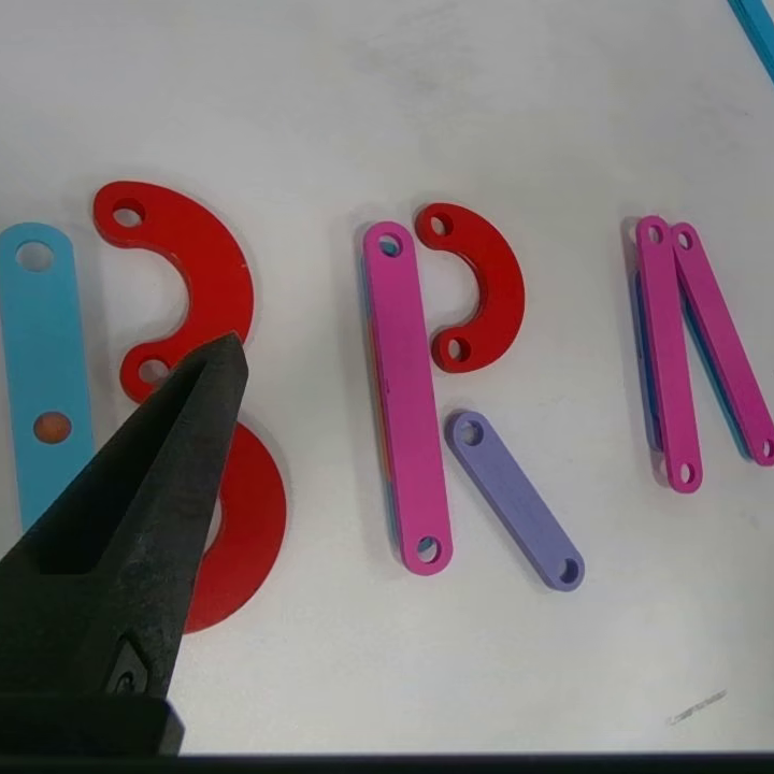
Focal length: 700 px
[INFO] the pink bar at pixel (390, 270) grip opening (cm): 2.1
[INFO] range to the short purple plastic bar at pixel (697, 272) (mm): 343
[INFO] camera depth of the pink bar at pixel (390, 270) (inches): 10.2
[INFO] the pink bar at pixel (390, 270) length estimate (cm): 13.1
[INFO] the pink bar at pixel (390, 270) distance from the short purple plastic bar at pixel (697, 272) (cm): 16.6
